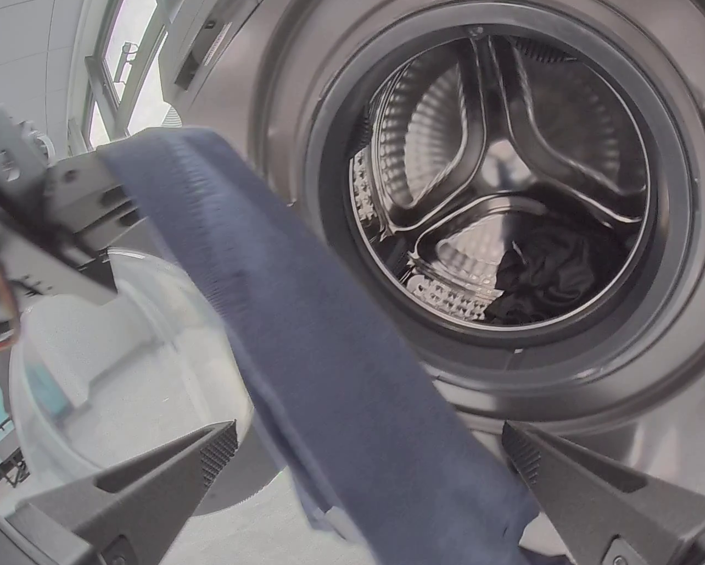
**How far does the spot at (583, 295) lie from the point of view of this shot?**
9.6 in

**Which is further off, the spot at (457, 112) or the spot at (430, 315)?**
the spot at (457, 112)

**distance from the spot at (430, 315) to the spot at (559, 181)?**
11.4 in

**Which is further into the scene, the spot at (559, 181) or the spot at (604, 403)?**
the spot at (559, 181)

